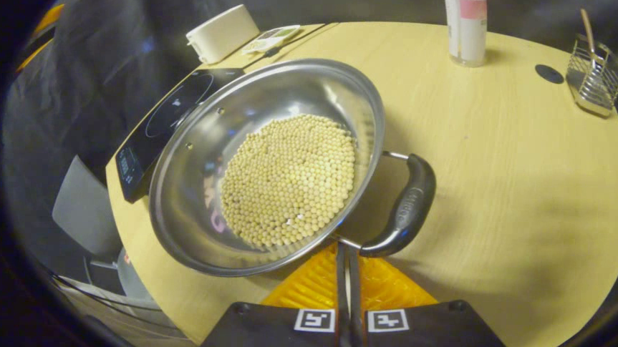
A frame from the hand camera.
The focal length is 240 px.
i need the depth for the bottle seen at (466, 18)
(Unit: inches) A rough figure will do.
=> It's about 7 inches away.
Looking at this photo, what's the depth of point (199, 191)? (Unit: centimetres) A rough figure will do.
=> That's 26 centimetres.
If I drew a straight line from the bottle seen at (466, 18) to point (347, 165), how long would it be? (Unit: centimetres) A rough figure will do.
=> ~28 centimetres
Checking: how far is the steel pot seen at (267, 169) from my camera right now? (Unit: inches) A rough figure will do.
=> The steel pot seen at (267, 169) sits about 10 inches away.
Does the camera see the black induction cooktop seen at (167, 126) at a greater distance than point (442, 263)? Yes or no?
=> Yes.
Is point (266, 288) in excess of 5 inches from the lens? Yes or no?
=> Yes.
